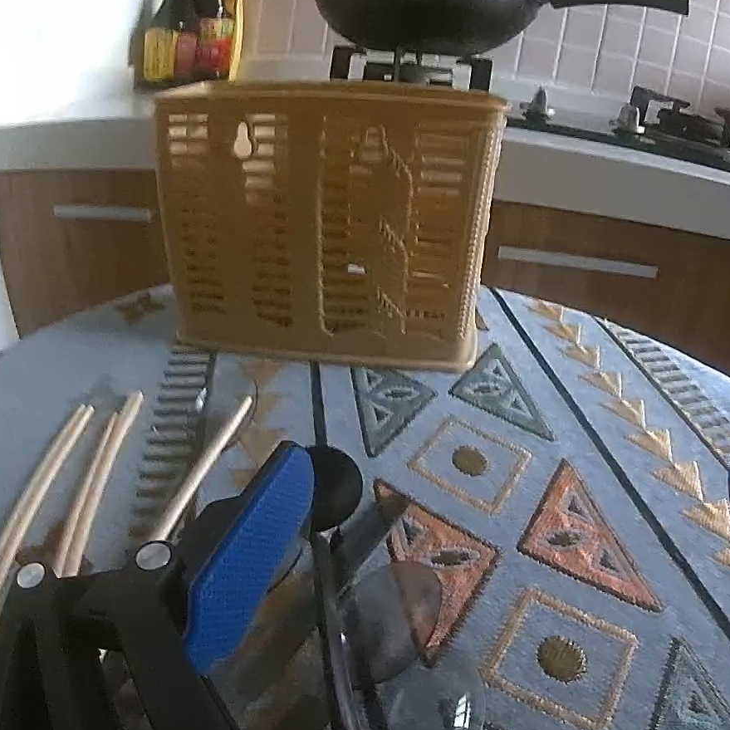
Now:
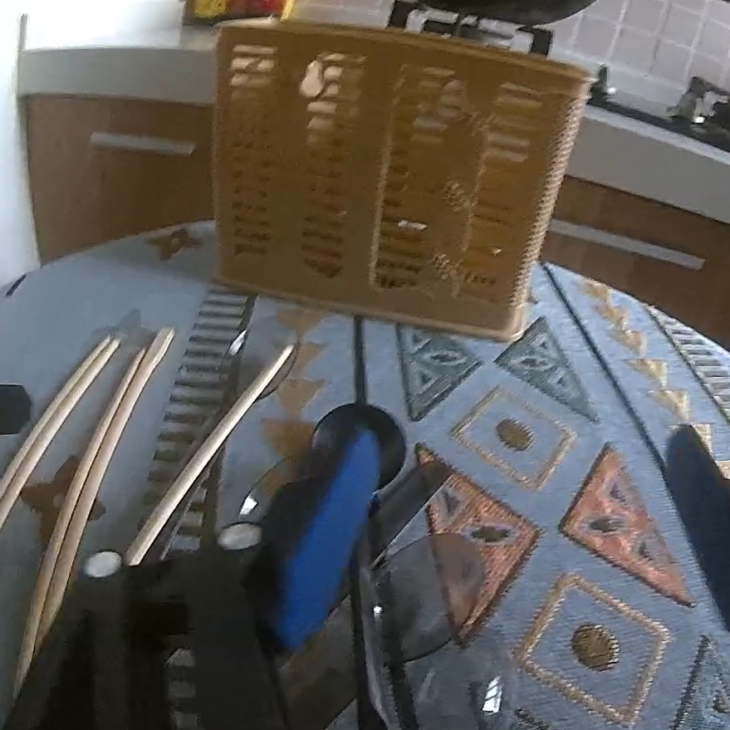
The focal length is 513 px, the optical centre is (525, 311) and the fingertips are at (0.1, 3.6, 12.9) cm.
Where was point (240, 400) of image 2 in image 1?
[206, 453]
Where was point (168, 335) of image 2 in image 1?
[138, 398]
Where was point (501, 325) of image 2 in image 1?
[452, 355]
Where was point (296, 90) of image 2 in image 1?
[229, 152]
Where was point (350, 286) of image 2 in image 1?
[304, 334]
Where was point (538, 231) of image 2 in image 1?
[475, 260]
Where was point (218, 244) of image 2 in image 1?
[177, 306]
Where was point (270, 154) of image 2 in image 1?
[213, 216]
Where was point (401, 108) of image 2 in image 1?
[327, 159]
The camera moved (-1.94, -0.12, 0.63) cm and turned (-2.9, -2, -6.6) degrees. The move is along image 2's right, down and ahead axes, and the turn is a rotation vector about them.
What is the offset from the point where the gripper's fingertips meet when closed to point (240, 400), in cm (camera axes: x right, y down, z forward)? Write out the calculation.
In image 1: (206, 453)
Lens distortion: too large to triangulate
Depth ≈ 19.0 cm
Right of the camera ≈ -12.0 cm
Down from the camera ≈ 3.8 cm
Offset = (right, down, depth) − fingertips = (-12.0, 3.8, 19.0) − (0.1, 3.6, 12.9) = (-12.1, 0.2, 6.1) cm
If I closed now, would that point be between the fingertips? no
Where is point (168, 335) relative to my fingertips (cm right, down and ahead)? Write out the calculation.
In image 1: (138, 398)
Lens distortion: too large to triangulate
Depth ≈ 20.9 cm
Right of the camera ≈ -17.8 cm
Down from the camera ≈ 1.2 cm
Offset = (right, down, depth) − fingertips = (-17.8, 1.2, 20.9) − (0.1, 3.6, 12.9) = (-17.9, -2.4, 8.0) cm
If I closed now, would that point be between the fingertips? no
